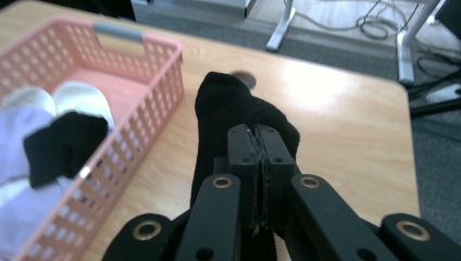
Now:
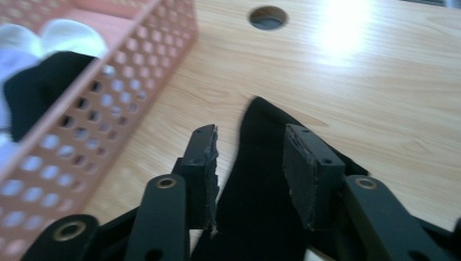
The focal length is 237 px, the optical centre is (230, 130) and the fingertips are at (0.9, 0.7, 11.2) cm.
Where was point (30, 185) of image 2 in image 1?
[61, 226]
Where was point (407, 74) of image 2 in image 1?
[342, 131]
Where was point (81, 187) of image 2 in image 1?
[90, 226]
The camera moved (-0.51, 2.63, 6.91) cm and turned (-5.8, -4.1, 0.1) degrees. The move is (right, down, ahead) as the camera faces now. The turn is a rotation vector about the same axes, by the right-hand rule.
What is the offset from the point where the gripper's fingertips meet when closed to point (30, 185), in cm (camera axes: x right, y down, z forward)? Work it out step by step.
Same point in image 1: (61, 226)
Lens distortion: small
Without the rotation = (61, 226) rotated by (5.8, 4.1, -0.1) degrees = (91, 196)
Parallax in x = 91 - 30 = 61 px
Pixels from centre = 91 - 230 = -139 px
Depth = (focal length * move right - pixels from centre * move ahead) / parallax = (237 * (-0.51) - (-139) * 6.91) / 61 = (-120.87 - (-960.49)) / 61 = 839.62 / 61 = 13.8 cm
Right of the camera = (x - centre x) * depth / focal length = (30 - 230) * 13.8 / 237 = -11.6 cm
Down from the camera = (y - centre y) * depth / focal length = (185 - 130) * 13.8 / 237 = 3.2 cm
Offset = (right, down, depth) - fingertips = (-11.6, 3.2, 13.8) - (0.9, 0.7, 11.2) = (-12.5, 2.5, 2.6) cm
Between the fingers? no
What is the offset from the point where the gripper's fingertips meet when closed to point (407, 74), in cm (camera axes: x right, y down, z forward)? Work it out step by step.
Same point in image 1: (342, 131)
Lens distortion: small
Without the rotation = (342, 131) rotated by (5.8, 4.1, -0.1) degrees = (364, 106)
Parallax in x = 364 - 407 = -43 px
Pixels from centre = 364 - 230 = 134 px
Depth = (focal length * move right - pixels from centre * move ahead) / parallax = (237 * (-0.51) - 134 * 6.91) / (-43) = (-120.87 - 925.94) / (-43) = -1046.81 / (-43) = 24.3 cm
Right of the camera ~ 18.3 cm
Down from the camera ~ -5.8 cm
Offset = (right, down, depth) - fingertips = (18.3, -5.8, 24.3) - (0.9, 0.7, 11.2) = (17.4, -6.5, 13.1) cm
Between the fingers? no
